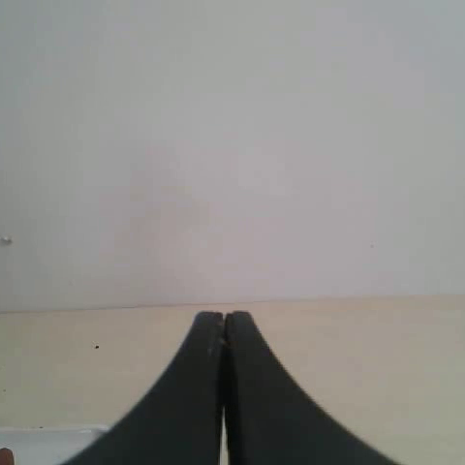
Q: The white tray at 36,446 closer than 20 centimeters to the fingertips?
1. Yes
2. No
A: 2.
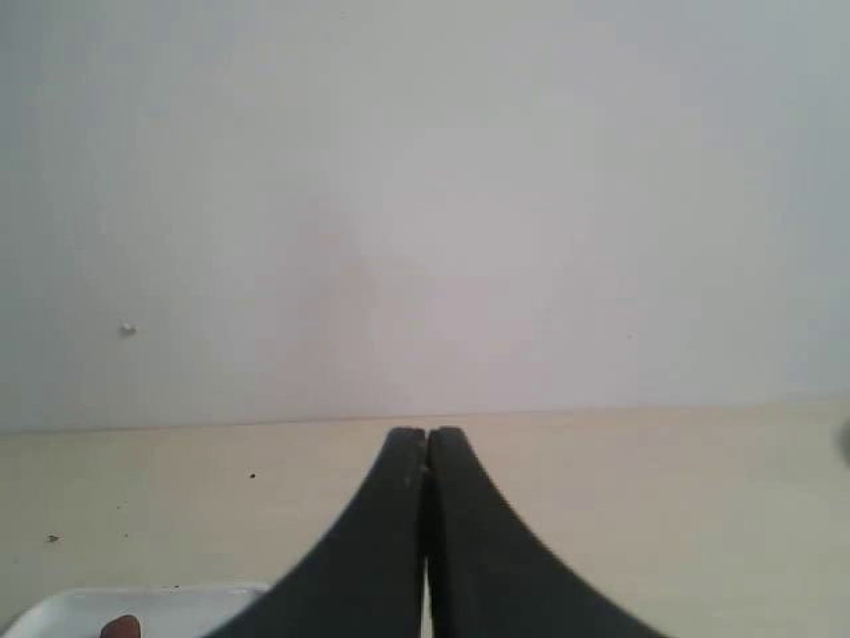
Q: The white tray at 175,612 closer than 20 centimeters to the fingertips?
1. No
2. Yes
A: 1.
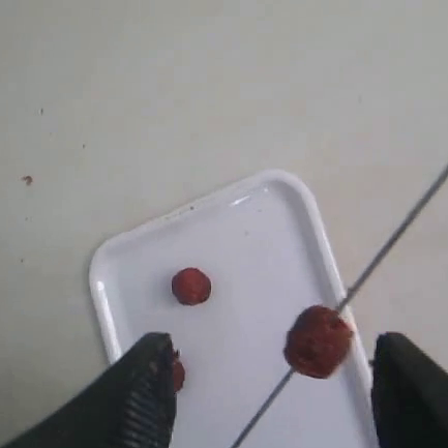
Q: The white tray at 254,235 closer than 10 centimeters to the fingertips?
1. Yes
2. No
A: 2.
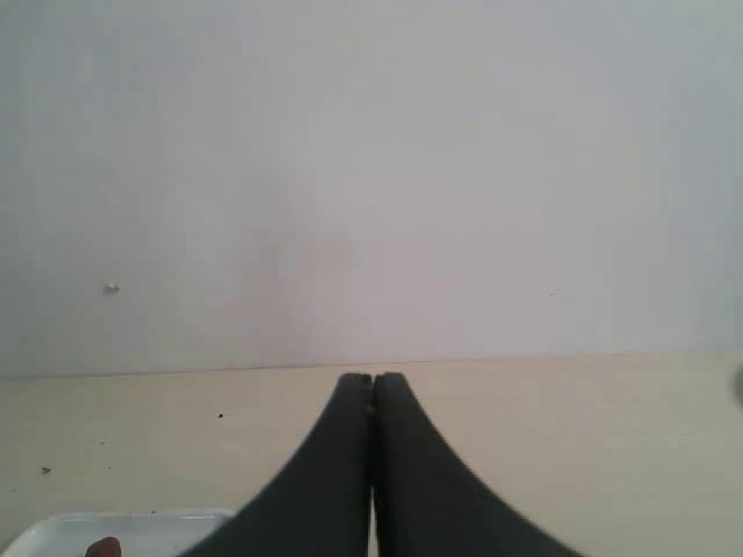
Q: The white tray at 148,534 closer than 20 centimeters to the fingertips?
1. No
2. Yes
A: 1.
